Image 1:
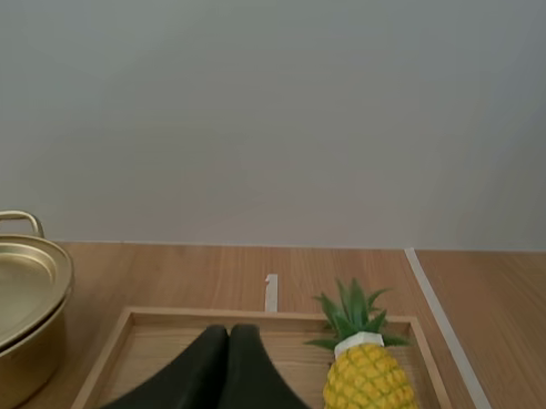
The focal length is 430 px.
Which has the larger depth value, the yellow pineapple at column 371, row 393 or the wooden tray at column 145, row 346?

the wooden tray

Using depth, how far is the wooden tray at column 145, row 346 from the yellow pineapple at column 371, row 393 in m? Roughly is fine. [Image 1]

~0.20 m

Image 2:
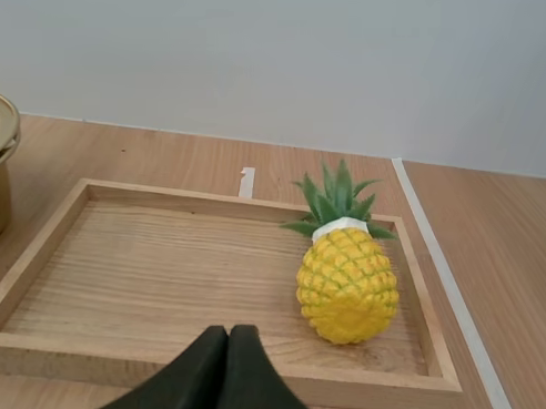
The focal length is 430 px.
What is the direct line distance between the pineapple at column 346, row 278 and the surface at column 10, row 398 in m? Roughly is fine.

~0.19 m

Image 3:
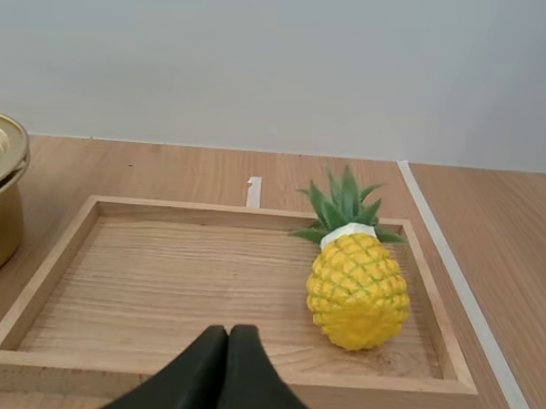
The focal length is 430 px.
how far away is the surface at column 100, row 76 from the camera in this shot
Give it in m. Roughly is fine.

~0.45 m

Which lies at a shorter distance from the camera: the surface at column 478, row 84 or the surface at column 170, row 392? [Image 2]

the surface at column 170, row 392

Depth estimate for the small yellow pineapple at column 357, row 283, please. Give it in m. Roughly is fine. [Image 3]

~0.23 m

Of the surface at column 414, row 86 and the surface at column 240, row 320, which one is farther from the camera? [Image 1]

the surface at column 414, row 86

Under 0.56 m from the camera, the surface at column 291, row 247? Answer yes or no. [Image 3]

yes

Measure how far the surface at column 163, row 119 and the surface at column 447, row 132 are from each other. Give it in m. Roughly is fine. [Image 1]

~0.30 m

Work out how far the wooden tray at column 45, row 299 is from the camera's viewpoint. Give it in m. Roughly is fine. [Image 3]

~0.27 m

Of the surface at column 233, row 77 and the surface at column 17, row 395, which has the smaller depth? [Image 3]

the surface at column 17, row 395

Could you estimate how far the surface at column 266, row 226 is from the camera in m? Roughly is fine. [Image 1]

~0.52 m

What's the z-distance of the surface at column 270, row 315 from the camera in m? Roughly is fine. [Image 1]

~0.38 m

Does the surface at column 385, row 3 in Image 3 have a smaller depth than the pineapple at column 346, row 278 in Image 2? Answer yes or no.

no

